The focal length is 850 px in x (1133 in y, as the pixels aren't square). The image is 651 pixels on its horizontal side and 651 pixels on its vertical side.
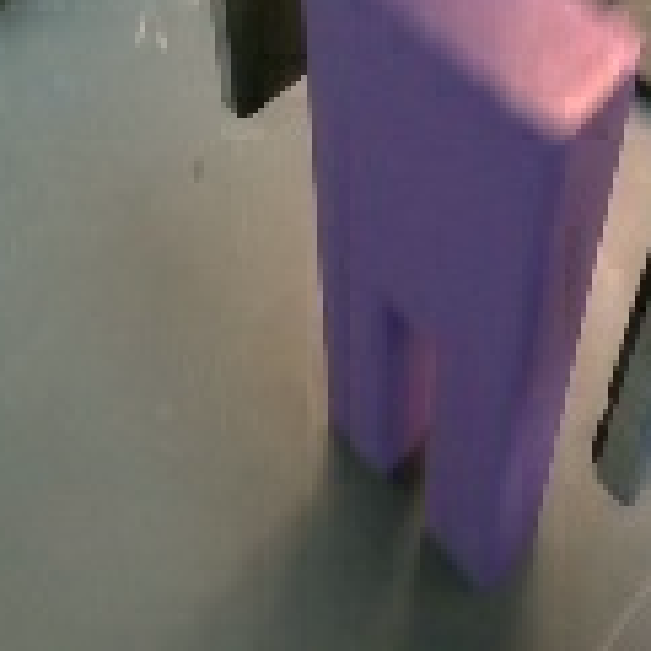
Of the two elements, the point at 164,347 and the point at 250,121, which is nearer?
the point at 164,347

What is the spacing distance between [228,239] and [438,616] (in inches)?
4.04

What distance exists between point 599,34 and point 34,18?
0.749 feet

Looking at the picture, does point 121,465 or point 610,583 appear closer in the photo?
point 610,583

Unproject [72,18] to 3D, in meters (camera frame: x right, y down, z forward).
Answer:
(-0.085, -0.077, 0.295)

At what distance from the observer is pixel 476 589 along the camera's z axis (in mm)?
186

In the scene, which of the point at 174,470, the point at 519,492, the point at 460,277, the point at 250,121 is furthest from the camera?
the point at 250,121

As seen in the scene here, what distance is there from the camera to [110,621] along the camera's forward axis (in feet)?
0.612

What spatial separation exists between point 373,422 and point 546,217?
0.265 feet

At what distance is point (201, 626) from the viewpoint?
0.606ft

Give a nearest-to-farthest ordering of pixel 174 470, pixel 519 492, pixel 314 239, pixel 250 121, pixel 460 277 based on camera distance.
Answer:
pixel 460 277, pixel 519 492, pixel 174 470, pixel 314 239, pixel 250 121

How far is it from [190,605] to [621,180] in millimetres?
154

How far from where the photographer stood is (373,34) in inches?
5.16

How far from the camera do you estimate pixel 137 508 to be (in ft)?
0.658

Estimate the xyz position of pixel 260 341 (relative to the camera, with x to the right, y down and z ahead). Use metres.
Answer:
(-0.017, 0.003, 0.224)

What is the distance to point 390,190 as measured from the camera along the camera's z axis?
0.477 feet

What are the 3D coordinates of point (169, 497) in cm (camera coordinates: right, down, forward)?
(-3.7, 3.1, 20.2)

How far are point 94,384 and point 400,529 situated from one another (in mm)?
84

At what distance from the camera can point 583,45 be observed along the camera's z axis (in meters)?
0.117

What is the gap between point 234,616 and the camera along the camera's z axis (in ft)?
0.610

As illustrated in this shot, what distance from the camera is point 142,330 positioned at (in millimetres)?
227

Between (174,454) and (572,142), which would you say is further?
(174,454)

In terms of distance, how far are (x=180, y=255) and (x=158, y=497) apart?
0.059 m
